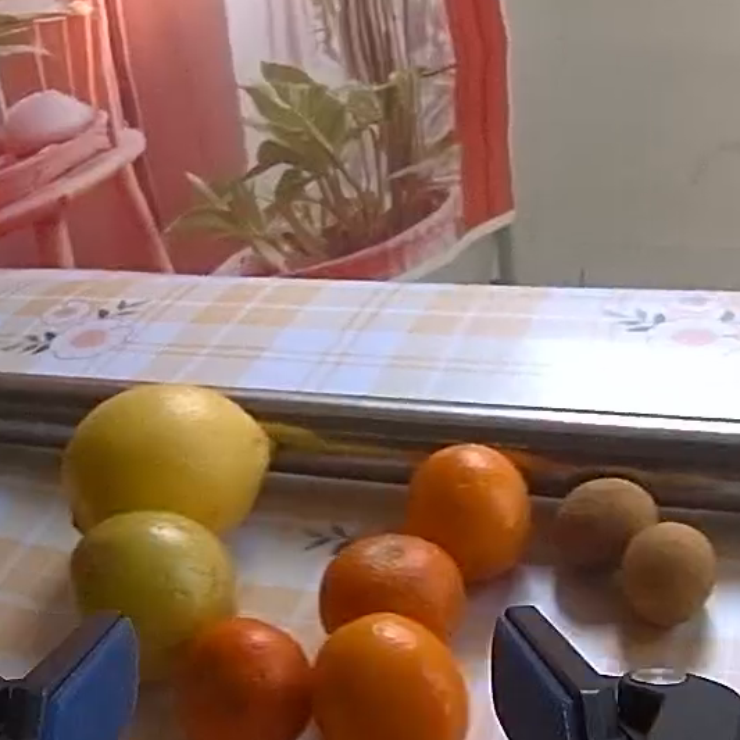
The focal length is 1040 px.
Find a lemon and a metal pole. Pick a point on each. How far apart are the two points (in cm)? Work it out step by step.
Lemon: pixel (189, 453), depth ≈ 29.9 cm
Metal pole: pixel (697, 465), depth ≈ 28.8 cm
Gap across the image ≈ 14.7 cm
Depth gap = 29.9 - 28.8 = 1.1 cm
Total distance = √(gap across the image² + depth gap²) = √(14.7² + 1.1²) = 14.7 cm
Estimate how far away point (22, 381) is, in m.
0.39
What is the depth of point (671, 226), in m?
1.35
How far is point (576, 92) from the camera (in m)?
1.30
